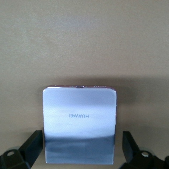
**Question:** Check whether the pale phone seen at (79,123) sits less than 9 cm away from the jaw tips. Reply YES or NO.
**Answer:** YES

